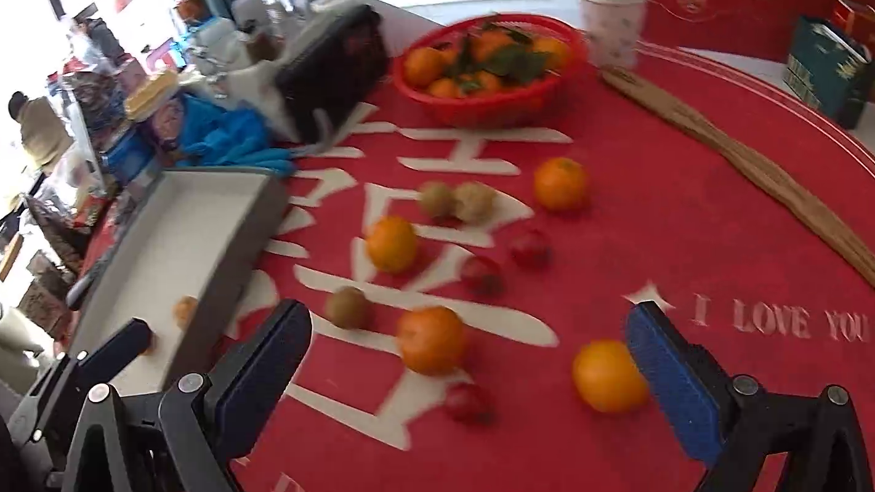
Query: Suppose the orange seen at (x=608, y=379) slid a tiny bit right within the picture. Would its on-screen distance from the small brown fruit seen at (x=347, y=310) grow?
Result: Yes
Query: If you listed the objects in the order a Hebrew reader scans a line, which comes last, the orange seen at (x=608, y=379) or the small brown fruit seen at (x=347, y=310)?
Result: The small brown fruit
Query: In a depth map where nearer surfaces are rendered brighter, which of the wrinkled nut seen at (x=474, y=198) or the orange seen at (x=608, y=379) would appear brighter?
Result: The orange
